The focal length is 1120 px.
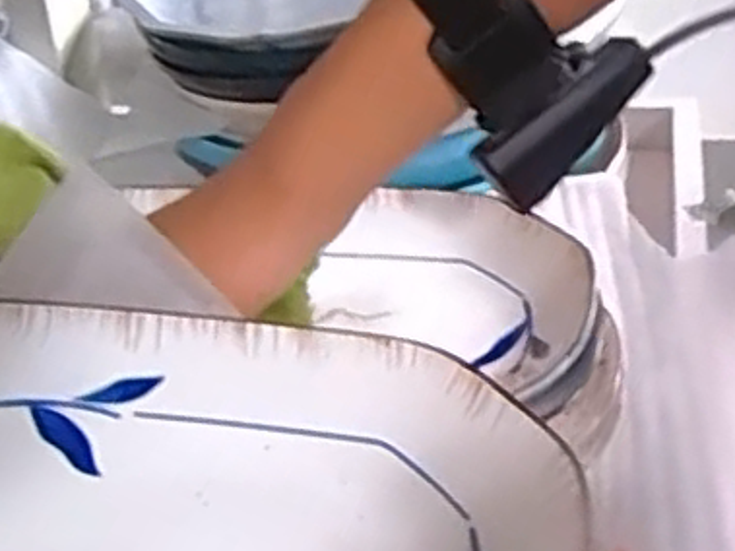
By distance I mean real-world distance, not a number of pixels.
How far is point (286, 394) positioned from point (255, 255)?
0.252 feet

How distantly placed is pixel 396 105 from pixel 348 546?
0.160 metres

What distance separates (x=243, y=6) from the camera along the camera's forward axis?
703 mm

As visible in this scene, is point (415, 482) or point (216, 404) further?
point (216, 404)

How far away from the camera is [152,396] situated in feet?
1.098

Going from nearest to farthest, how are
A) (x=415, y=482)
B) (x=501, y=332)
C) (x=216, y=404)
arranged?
(x=415, y=482)
(x=216, y=404)
(x=501, y=332)

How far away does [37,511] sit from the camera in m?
0.313

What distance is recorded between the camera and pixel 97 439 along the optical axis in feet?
1.083

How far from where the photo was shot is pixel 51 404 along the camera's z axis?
0.341 meters

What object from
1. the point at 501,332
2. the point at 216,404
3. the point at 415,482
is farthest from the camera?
the point at 501,332

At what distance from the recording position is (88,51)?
0.681m

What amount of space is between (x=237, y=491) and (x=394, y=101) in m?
0.146

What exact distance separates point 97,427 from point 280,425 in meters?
0.056

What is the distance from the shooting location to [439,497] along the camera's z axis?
0.291 metres

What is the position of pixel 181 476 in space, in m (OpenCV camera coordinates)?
(-0.053, 0.057, 0.315)

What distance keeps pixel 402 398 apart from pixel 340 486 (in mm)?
30

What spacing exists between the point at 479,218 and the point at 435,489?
21.8 cm

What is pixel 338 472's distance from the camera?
30.7cm

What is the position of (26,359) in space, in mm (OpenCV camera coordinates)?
(-105, 27, 349)

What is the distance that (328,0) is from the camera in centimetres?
72.3

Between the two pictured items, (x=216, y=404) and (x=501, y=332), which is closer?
(x=216, y=404)

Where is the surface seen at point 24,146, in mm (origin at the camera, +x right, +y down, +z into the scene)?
(-153, -56, 516)
